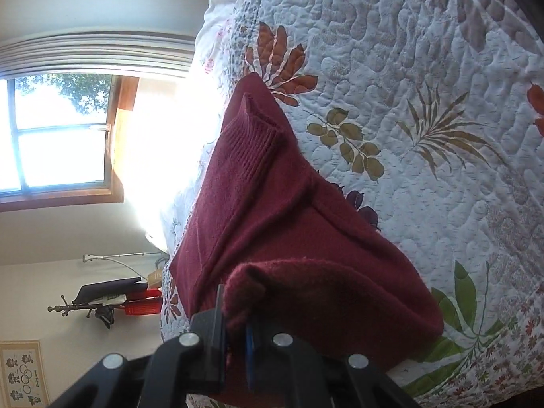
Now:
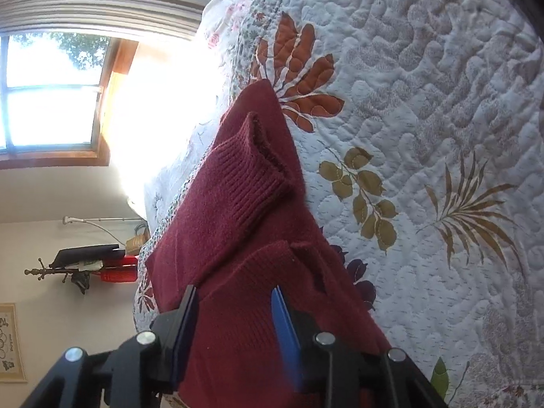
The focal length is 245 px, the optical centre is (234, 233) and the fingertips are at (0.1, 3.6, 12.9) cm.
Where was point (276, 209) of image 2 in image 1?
[276, 160]
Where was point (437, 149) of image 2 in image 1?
[397, 90]
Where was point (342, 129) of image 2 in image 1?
[320, 98]
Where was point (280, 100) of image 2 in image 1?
[269, 87]
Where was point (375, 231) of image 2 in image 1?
[364, 167]
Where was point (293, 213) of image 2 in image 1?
[289, 158]
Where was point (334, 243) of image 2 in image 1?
[331, 181]
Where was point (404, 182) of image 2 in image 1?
[379, 124]
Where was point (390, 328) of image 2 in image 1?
[400, 243]
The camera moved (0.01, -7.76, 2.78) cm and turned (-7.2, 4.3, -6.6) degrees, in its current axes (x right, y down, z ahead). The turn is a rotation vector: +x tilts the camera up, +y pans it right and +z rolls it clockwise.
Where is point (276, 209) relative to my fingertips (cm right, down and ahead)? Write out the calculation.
Same point in image 1: (276, 160)
Lens distortion: small
Corrected for the turn = (276, 160) rotated by (7.2, -4.3, 6.6) degrees = (269, 131)
Parallax in y = 131 - 209 = -78 px
Pixels from centre = 131 - 233 = -102 px
Depth = (focal length × move down - pixels from centre × move ahead) / parallax = (245 × (-7.76) - (-102) × 2.78) / (-78) = (-1901.2 - (-283.56)) / (-78) = -1617.64 / (-78) = 20.7 cm
Right of the camera = (x - centre x) × depth / focal length = (276 - 234) × 20.7 / 245 = 3.5 cm
Down from the camera = (y - centre y) × depth / focal length = (209 - 233) × 20.7 / 245 = -2.0 cm
Offset = (right, down, depth) - fingertips = (3.5, -2.0, 20.7) - (0.1, 3.6, 12.9) = (3.4, -5.6, 7.8) cm
Between the fingers? no
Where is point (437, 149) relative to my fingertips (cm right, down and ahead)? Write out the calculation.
Same point in image 1: (397, 90)
Lens distortion: too large to triangulate
Depth by eye ≈ 14.2 cm
Right of the camera ≈ 16.8 cm
Down from the camera ≈ -7.0 cm
Offset = (right, down, depth) - fingertips = (16.8, -7.0, 14.2) - (0.1, 3.6, 12.9) = (16.7, -10.6, 1.3) cm
Between the fingers? no
